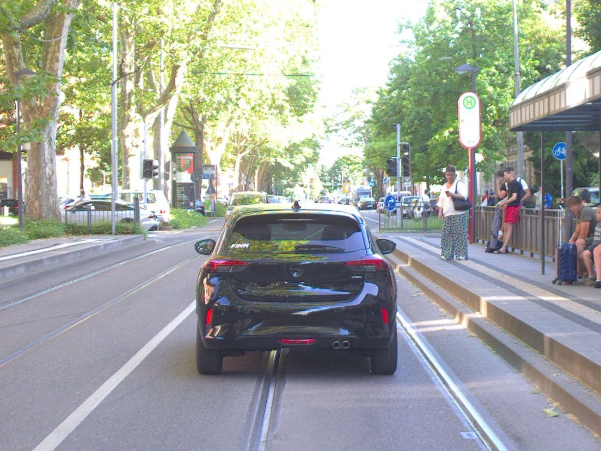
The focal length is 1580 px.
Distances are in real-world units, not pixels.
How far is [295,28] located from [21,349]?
57.6 m

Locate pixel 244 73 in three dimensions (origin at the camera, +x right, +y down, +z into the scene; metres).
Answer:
(-2.49, -6.78, 71.03)

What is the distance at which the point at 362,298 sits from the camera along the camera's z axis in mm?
12563

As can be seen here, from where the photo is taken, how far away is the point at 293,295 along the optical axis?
1262 centimetres

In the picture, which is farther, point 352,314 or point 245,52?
point 245,52

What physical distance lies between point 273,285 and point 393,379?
4.26 feet

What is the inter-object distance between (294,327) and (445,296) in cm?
1006

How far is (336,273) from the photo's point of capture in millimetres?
12479

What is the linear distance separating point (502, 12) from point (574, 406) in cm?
6524

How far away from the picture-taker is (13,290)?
2502 centimetres

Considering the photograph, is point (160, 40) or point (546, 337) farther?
point (160, 40)

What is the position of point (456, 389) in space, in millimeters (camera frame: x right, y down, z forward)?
(1239, 1294, 12610)

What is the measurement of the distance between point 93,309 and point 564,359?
995 cm

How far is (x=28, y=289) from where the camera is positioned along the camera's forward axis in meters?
25.6

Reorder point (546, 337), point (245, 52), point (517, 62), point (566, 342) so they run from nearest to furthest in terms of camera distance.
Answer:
1. point (566, 342)
2. point (546, 337)
3. point (245, 52)
4. point (517, 62)

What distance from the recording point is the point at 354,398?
1209cm

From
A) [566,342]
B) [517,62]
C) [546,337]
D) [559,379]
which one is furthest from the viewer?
[517,62]

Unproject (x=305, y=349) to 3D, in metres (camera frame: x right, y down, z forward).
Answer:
(0.04, 0.97, 12.52)

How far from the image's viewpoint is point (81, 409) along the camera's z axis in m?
11.1

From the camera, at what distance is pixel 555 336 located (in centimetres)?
1329

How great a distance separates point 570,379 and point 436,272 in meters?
15.3

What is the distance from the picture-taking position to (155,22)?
248 feet
